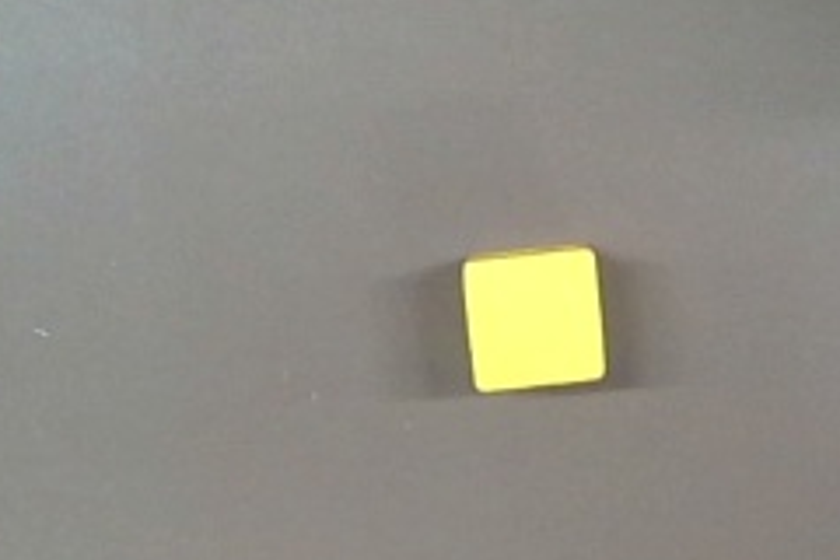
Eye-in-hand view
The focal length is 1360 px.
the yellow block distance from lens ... 0.51 meters
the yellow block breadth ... 0.05 meters
